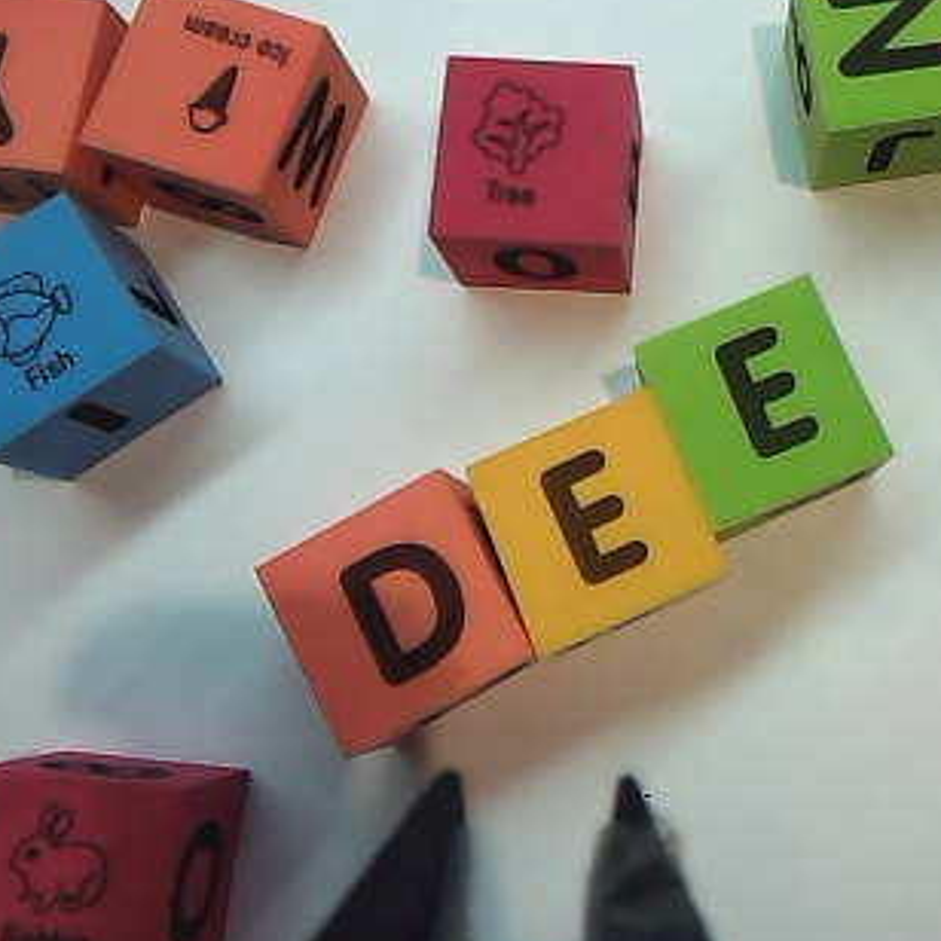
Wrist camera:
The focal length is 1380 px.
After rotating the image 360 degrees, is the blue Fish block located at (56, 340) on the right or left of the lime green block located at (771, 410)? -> Left
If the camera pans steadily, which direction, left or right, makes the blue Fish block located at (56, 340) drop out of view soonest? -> Right
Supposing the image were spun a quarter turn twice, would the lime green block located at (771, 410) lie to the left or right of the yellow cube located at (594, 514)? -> Left
